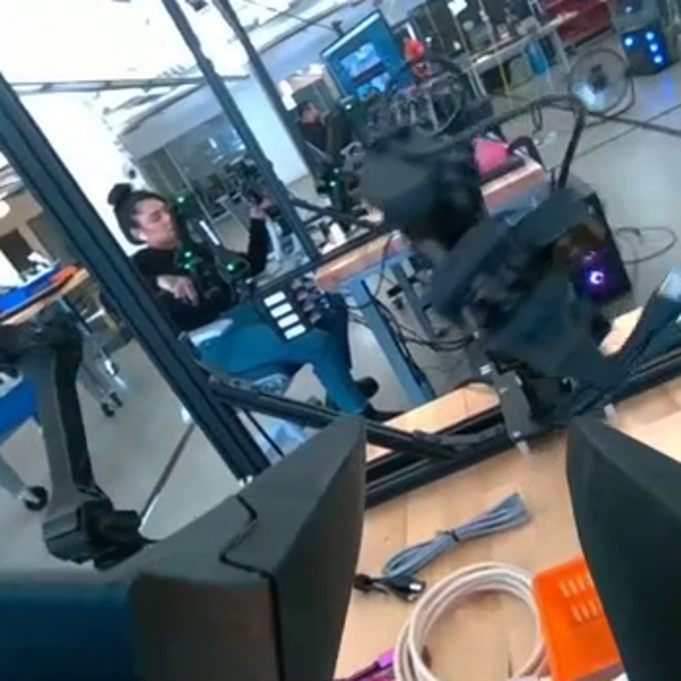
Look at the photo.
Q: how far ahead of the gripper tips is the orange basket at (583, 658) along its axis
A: 21.5 centimetres
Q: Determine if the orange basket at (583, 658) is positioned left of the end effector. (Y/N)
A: N
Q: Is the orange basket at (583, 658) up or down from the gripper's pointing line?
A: down
